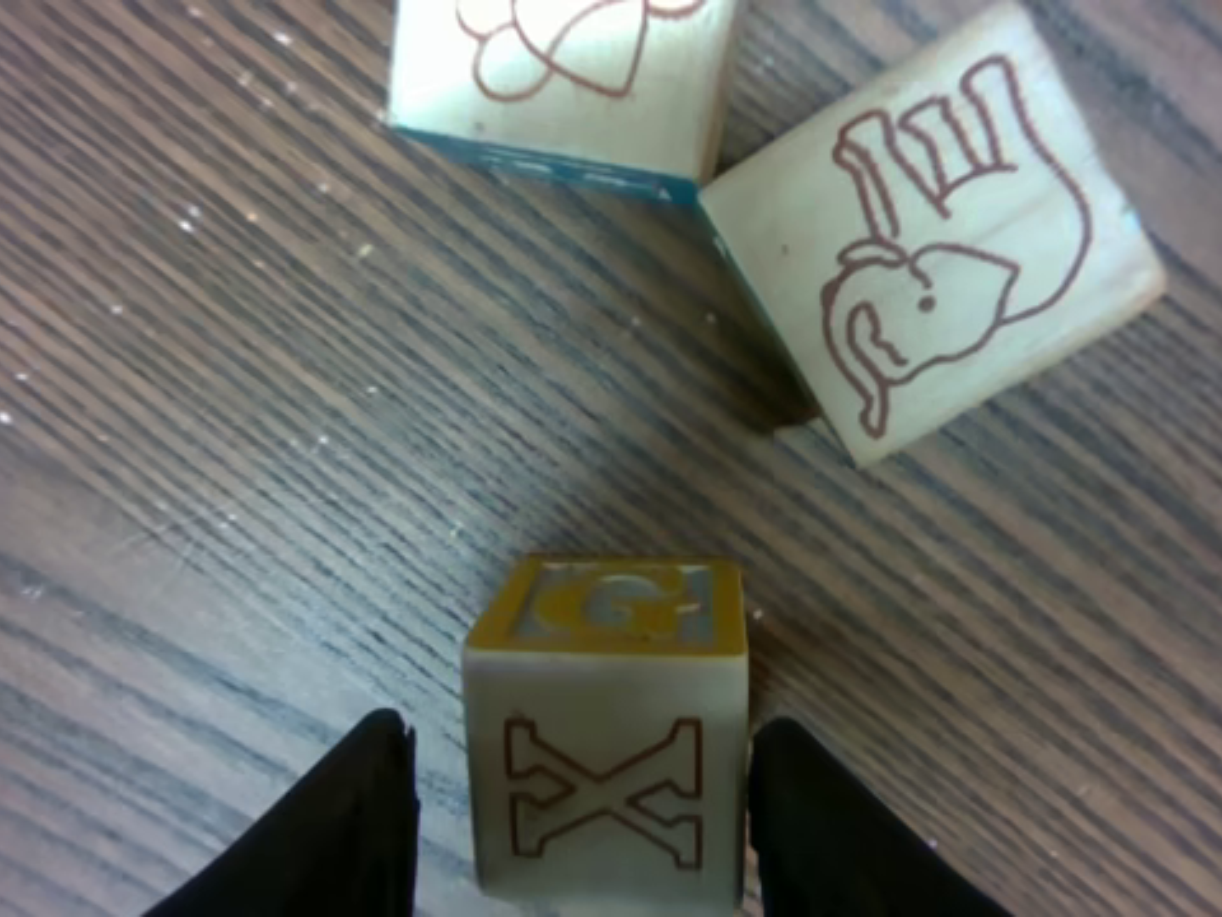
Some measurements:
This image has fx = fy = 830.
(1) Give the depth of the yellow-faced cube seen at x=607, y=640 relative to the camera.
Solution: approximately 89 millimeters
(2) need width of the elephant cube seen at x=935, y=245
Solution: approximately 30 millimeters
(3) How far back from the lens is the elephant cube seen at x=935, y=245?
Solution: approximately 71 millimeters
